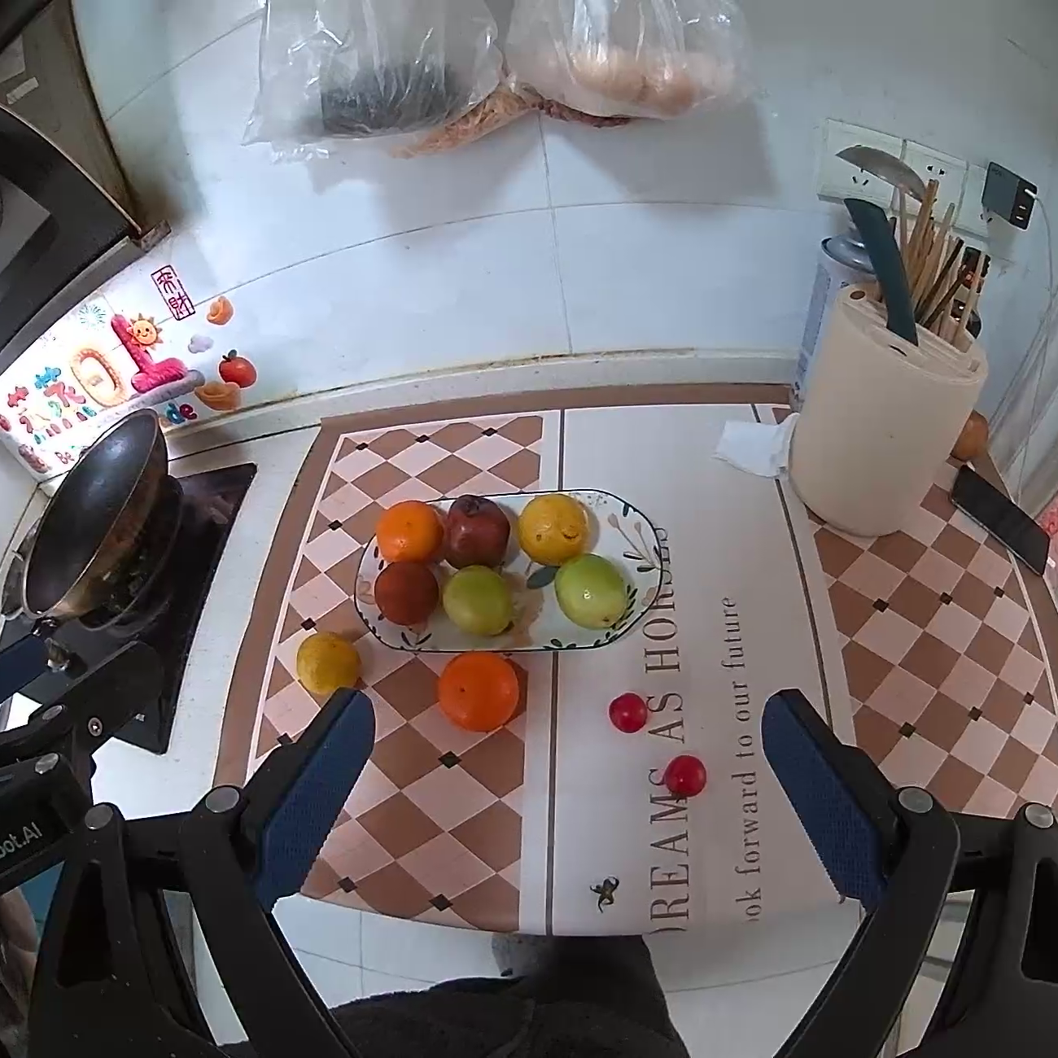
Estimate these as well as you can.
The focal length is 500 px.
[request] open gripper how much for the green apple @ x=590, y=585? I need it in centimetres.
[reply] 5.3
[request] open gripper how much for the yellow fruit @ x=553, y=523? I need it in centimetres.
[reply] 5.8
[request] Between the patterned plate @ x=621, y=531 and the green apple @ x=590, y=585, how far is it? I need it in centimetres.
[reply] 9.0
